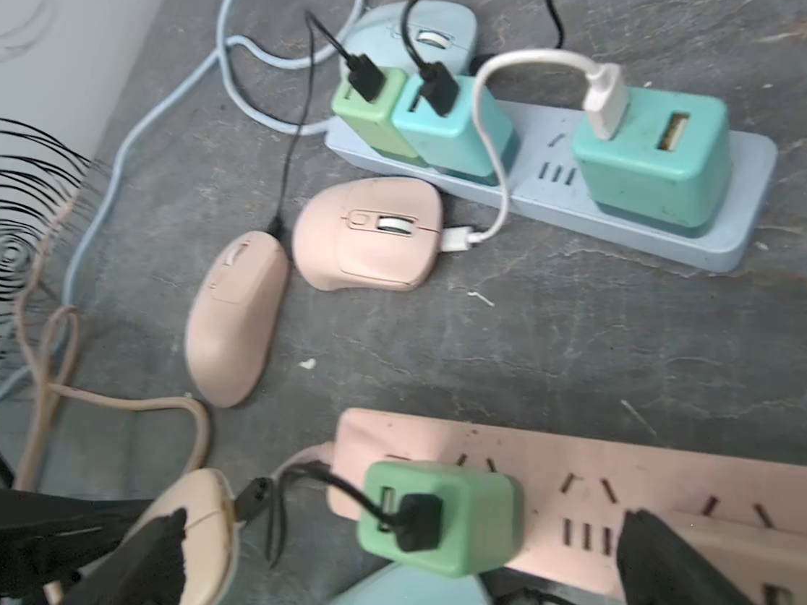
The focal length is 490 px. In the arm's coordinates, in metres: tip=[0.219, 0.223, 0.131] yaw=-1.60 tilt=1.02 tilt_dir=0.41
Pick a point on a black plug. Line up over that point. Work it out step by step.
Black plug: pixel (420, 524)
Going straight down, the gripper lands at: (566, 519)
Gap right in the picture ≈ -0.024 m
Gap up in the picture ≈ 0.000 m
Picture right, in the arm's axes = (cos(yaw), sin(yaw)) = (cos(-1.60), sin(-1.60)) = (-0.029, -1.000)
Picture up, in the arm's axes = (-sin(yaw), cos(yaw)) = (1.000, -0.029)
Move = gap right × picture right + gap up × picture up = -0.024 × (-0.029, -1.000) + 0.000 × (1.000, -0.029) = (0.001, 0.024) m
Target = tip + move = (0.219, 0.223) + (0.001, 0.024) = (0.220, 0.247) m
Length of the move = √(0.001² + 0.024²) = 0.024 m
Already lined up (within 0.02 m)? 0.024 ≥ 0.02, so no
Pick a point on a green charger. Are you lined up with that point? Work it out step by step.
Green charger: pixel (479, 501)
Going straight down, the gripper lands at: (566, 519)
Gap right in the picture ≈ -0.013 m
Gap up in the picture ≈ 0.006 m
Picture right, in the arm's axes = (cos(yaw), sin(yaw)) = (cos(-1.60), sin(-1.60)) = (-0.029, -1.000)
Picture up, in the arm's axes = (-sin(yaw), cos(yaw)) = (1.000, -0.029)
Move = gap right × picture right + gap up × picture up = -0.013 × (-0.029, -1.000) + 0.006 × (1.000, -0.029) = (0.006, 0.013) m
Target = tip + move = (0.219, 0.223) + (0.006, 0.013) = (0.225, 0.236) m
Length of the move = √(0.006² + 0.013²) = 0.014 m
Lined up (within 0.02 m)? 0.014 < 0.02, so yes
